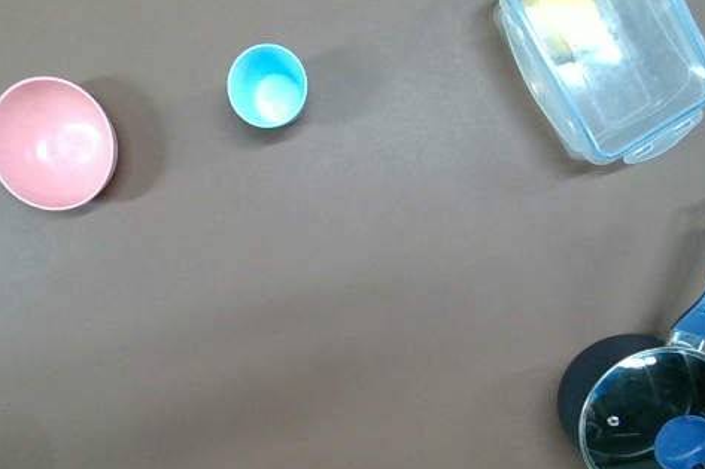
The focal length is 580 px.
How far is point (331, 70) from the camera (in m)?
0.609
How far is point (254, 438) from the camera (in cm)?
69.9
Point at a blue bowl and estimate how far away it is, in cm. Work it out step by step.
Location: (267, 87)
Edge pixels: (266, 43), (266, 127)
Apparent size = 127 - 43 = 84 px
Real size ≈ 8.3 cm
Depth = focal length · real size / apparent size = 580 · 8.3 / 84 = 57.3 cm
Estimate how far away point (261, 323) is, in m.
0.670
